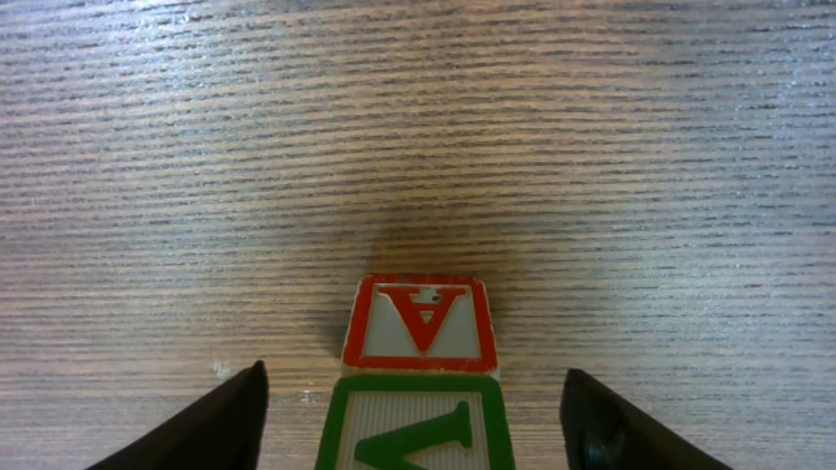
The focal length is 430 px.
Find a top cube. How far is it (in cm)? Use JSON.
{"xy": [419, 328], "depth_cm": 8.7}
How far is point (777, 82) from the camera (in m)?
0.081
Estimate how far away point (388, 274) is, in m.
0.104
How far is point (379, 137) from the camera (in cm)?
8.9
